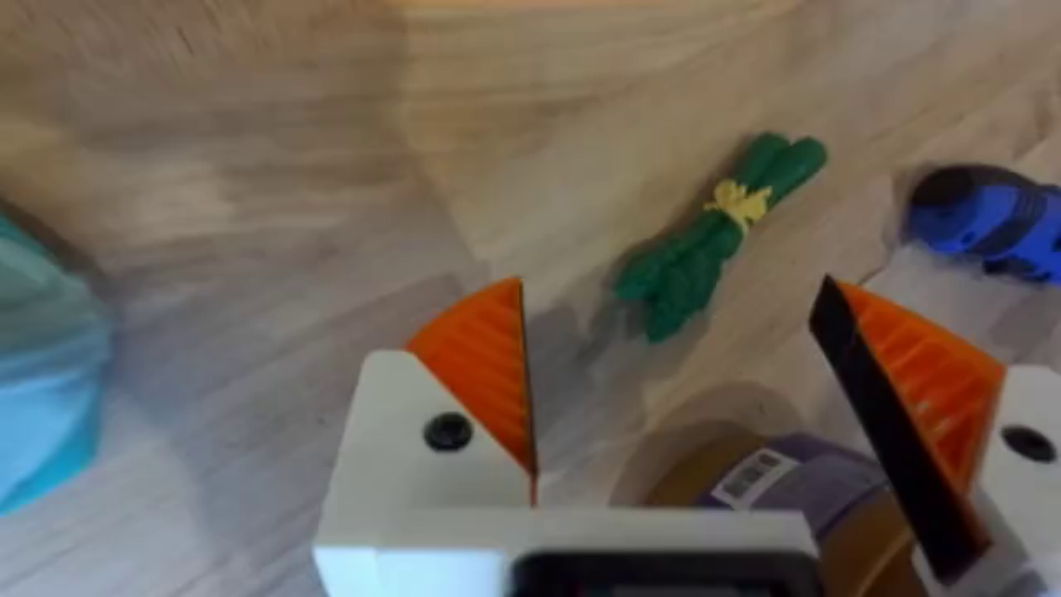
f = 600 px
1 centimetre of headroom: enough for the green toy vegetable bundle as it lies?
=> no
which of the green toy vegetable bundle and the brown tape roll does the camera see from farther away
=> the green toy vegetable bundle
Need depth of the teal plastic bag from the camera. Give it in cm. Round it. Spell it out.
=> eleven centimetres
